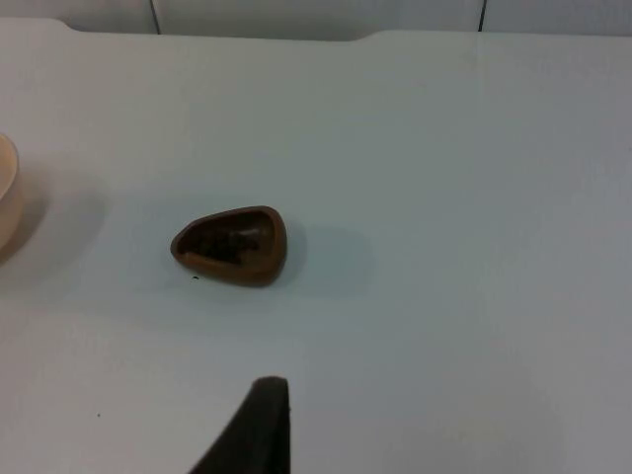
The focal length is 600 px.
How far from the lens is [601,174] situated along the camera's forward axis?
0.55 metres

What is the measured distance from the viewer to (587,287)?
0.47 meters

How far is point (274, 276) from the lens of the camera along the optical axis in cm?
47.2

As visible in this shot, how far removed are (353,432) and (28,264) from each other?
0.31m

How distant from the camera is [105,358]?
17.55 inches

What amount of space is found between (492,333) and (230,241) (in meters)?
0.22

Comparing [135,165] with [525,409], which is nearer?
[525,409]

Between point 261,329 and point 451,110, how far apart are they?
0.32 meters

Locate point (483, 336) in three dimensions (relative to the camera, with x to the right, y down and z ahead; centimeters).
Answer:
(12.4, 6.0, 44.4)

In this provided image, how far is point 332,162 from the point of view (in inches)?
22.75

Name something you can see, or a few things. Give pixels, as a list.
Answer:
- cup (7,196)

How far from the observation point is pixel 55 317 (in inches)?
18.59

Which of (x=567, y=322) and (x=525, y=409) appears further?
(x=567, y=322)

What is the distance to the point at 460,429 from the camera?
39.8cm

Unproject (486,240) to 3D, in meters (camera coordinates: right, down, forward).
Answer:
(0.143, -0.012, 0.505)

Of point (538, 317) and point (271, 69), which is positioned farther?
point (271, 69)

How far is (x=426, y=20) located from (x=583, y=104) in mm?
210

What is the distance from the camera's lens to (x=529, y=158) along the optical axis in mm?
569
